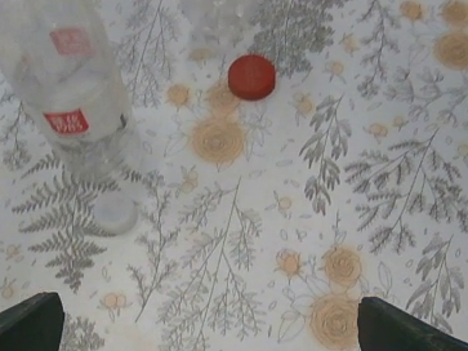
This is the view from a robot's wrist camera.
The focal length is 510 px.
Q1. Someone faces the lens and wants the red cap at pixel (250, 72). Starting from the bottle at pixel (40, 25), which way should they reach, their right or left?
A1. left

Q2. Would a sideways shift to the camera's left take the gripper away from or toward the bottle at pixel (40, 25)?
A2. toward

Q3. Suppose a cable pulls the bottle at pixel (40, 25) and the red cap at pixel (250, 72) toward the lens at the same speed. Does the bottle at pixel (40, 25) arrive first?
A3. yes

